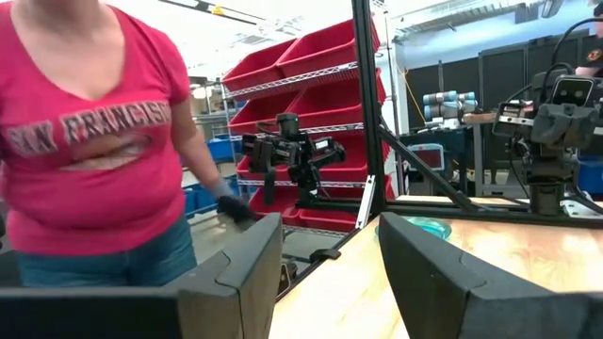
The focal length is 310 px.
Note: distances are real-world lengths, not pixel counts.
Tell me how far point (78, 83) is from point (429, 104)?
2716mm

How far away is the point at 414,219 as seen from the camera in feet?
2.439

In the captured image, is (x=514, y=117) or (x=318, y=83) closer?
(x=514, y=117)

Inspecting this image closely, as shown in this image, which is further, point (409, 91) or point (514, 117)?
point (409, 91)

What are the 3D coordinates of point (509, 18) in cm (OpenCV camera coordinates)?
(292.4, -215.4, 426.6)

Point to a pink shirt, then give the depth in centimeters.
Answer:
(94, 141), 54.2 centimeters

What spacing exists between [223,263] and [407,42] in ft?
18.008

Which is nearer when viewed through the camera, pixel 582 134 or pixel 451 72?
pixel 582 134

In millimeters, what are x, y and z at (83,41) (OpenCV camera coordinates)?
(-385, -227, 531)

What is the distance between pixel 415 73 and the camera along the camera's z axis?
3.709 m

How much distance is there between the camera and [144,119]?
0.590m

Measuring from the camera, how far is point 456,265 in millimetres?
68

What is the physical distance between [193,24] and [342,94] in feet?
8.301

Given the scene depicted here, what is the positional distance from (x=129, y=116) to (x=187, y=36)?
12.150 feet

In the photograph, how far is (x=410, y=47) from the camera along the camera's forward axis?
191.14 inches

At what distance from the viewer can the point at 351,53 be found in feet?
5.312

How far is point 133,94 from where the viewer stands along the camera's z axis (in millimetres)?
583

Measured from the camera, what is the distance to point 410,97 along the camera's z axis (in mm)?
3576
